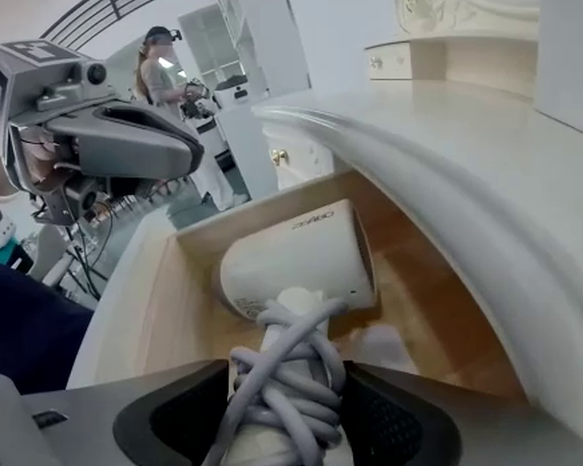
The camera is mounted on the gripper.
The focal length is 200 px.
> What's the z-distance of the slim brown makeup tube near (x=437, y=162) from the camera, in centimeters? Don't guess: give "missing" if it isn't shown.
missing
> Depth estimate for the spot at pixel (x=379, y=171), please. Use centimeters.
8.6
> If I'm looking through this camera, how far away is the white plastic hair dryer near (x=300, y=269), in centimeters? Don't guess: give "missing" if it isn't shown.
10.5
